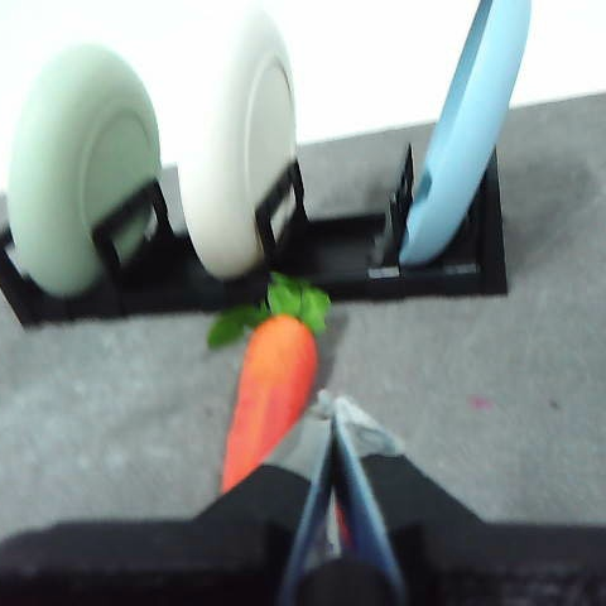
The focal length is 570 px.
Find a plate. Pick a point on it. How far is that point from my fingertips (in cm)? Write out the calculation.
Where the fingertips would meet: pixel (334, 411), depth ≈ 13.4 cm
Plate: pixel (87, 133), depth ≈ 40.1 cm
Forward = object depth - fingertip depth = 40.1 - 13.4 = 26.7 cm
Right of the fingertips ≈ -17.3 cm
Down from the fingertips ≈ -14.4 cm
Distance = √(forward² + right² + down²) = √(26.7² + (-17.3)² + (-14.4)²) = 34.9 cm
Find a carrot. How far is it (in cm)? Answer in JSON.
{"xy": [280, 360], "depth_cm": 31.6}
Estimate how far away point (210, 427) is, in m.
0.33
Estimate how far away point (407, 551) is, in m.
0.07
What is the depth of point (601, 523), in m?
0.23
